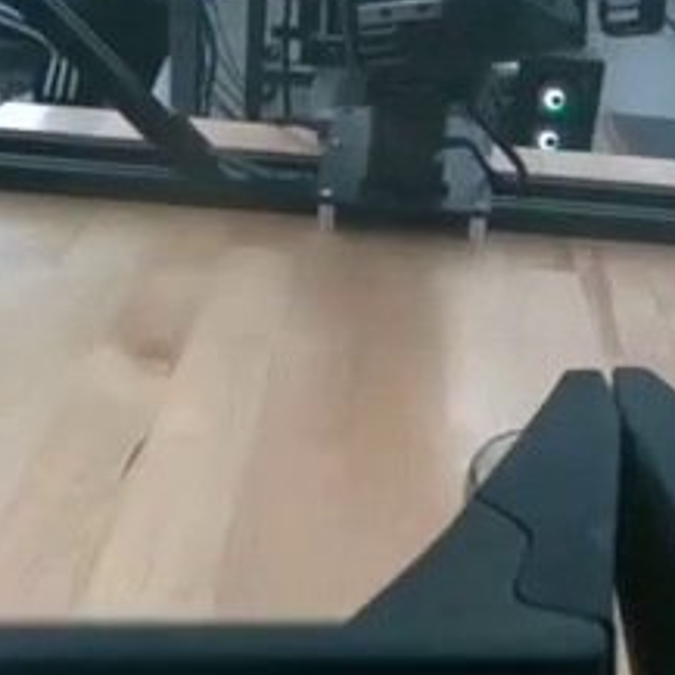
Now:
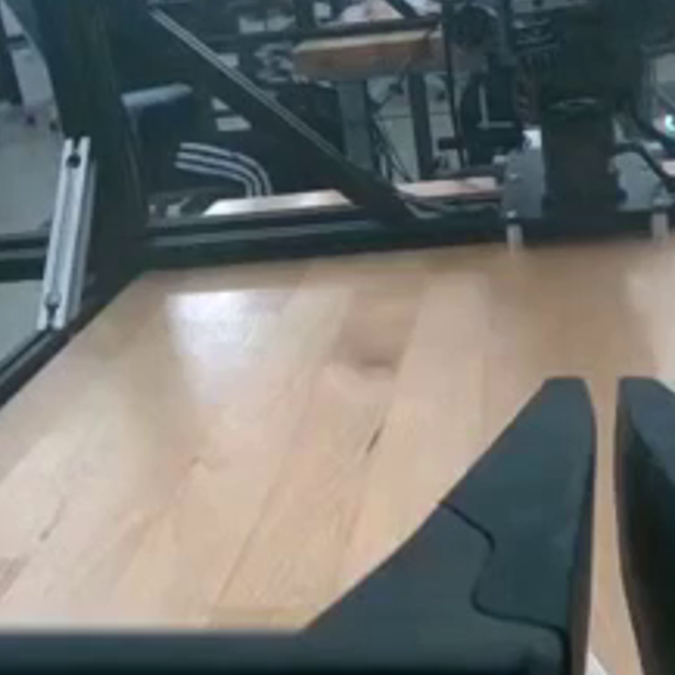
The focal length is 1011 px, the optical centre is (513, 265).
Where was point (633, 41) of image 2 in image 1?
[477, 52]
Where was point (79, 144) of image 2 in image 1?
out of view
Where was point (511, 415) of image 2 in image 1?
[288, 443]
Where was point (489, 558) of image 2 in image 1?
on the gripper
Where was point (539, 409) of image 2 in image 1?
on the gripper
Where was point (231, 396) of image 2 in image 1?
out of view
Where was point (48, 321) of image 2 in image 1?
out of view
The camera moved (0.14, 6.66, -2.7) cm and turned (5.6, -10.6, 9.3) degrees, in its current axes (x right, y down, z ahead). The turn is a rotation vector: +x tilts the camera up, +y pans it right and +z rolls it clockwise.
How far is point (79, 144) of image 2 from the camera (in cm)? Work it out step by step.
Match in image 1: out of view, so can't triangulate
Estimated depth ≈ 75.1 cm
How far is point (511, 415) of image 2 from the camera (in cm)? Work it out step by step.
Match in image 1: (288, 443)
Lens distortion: small
With the camera's turn undone = (288, 443) rotated by (-5.6, 10.6, -9.3) degrees = (515, 561)
Shift in y = 561 - 415 = 146 px
Pixels from centre = 561 - 265 = 296 px
Depth = (focal length × move down - pixels from centre × move ahead) / shift = (1011 × 6.66 - 296 × (-2.7)) / 146 = (6733.26 - (-799.2)) / 146 = 7532.46 / 146 = 51.6 cm
